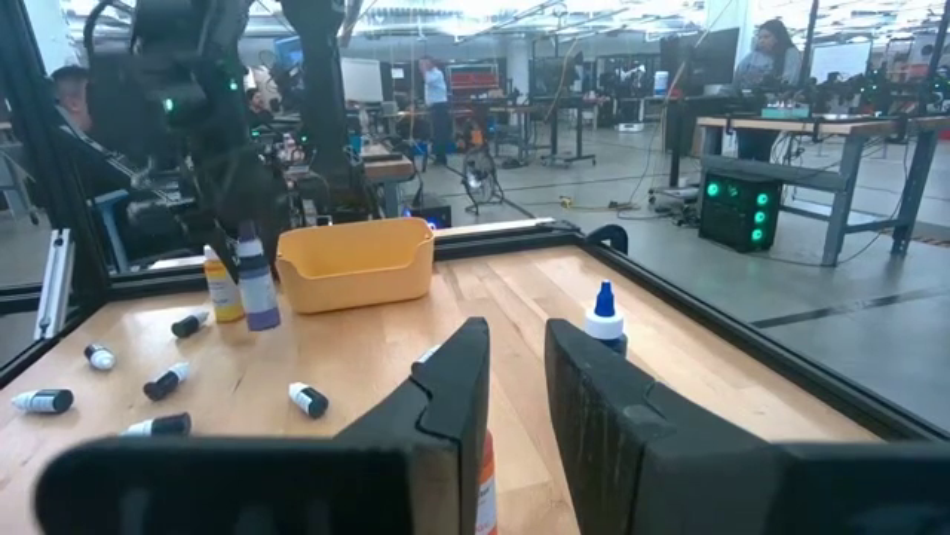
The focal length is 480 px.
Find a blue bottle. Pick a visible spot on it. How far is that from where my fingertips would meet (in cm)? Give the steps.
Where the fingertips would meet: at (521, 346), depth ~ 10.9 cm
Blue bottle: at (601, 321), depth ~ 34.7 cm
Ahead = object depth - fingertip depth = 34.7 - 10.9 = 23.8 cm
Right of the fingertips ~ 8.1 cm
Down from the fingertips ~ 2.3 cm
Distance = sqrt(ahead**2 + right**2 + down**2) = sqrt(23.8**2 + 8.1**2 + 2.3**2) = 25.2 cm
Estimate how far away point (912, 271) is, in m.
2.819
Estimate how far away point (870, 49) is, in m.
2.946
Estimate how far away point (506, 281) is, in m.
0.683
